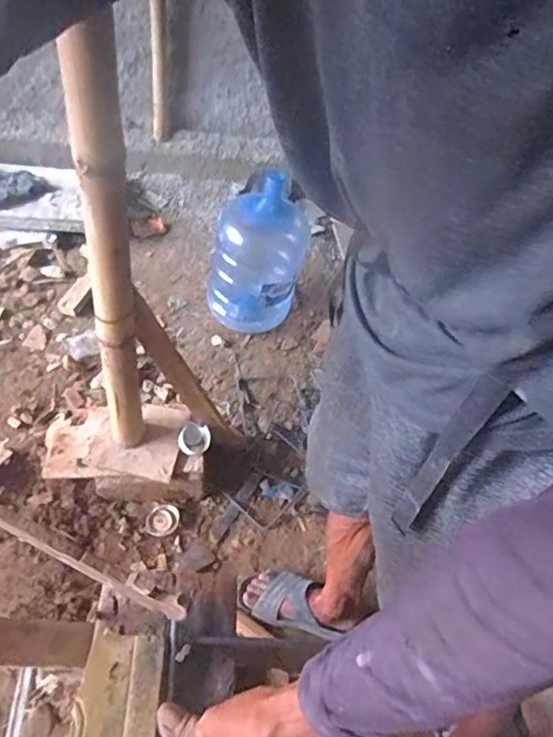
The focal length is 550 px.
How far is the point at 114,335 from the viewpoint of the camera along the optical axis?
39.79 inches

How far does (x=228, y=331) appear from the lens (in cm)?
182.2

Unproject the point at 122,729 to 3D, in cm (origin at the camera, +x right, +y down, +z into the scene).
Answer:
(-11.1, 25.8, 39.1)

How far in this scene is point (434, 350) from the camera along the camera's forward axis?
0.451m

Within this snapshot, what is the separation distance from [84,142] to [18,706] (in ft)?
2.617

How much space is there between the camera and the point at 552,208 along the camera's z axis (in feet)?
0.766

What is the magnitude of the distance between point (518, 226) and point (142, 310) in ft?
2.897

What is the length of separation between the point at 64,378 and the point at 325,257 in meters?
1.172

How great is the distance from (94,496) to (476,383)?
3.505ft

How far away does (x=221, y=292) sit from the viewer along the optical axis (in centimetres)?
183.5

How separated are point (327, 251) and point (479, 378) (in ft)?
6.239

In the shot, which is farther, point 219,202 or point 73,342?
point 219,202

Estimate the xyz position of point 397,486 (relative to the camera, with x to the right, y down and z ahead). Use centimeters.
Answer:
(13.2, 12.9, 60.7)

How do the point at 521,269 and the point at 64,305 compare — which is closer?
the point at 521,269

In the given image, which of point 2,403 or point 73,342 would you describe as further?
point 73,342

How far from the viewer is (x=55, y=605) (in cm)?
112.7

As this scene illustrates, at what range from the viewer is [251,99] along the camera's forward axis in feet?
7.475

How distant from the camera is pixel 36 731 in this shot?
40.1 centimetres

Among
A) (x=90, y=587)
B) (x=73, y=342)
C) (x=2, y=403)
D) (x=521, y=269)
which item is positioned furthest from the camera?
(x=73, y=342)

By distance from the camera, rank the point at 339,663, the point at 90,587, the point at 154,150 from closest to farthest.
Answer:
the point at 339,663 → the point at 90,587 → the point at 154,150

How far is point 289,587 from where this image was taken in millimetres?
1246

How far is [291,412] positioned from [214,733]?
1.280m

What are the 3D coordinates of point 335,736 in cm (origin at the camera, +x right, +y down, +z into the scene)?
(3.4, 21.4, 32.3)
